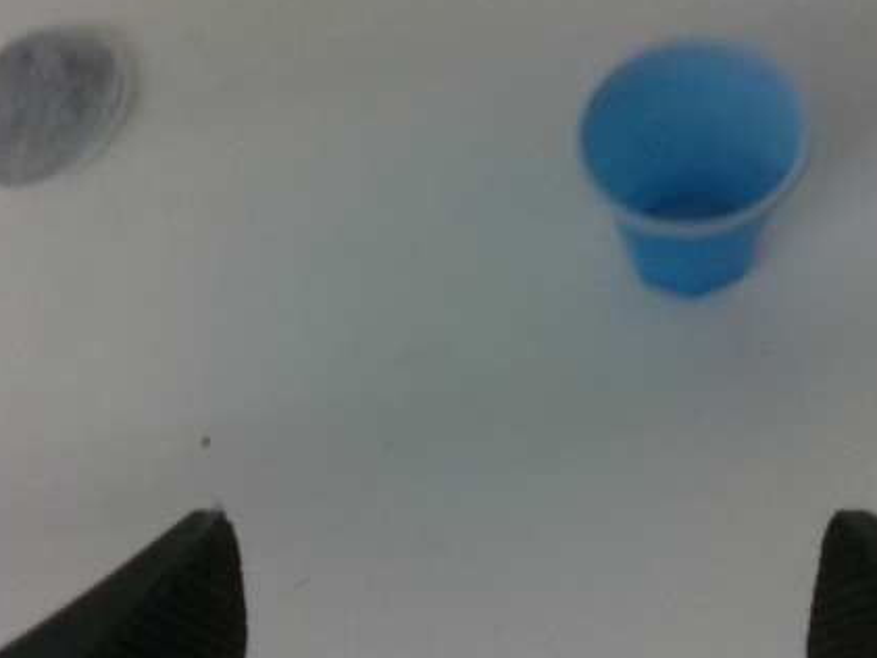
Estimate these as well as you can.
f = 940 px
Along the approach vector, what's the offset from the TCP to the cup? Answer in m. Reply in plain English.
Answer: That'd be 0.227 m.
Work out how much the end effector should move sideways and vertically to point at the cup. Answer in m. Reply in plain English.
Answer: Move 0.068 m to the right and 0.030 m up.
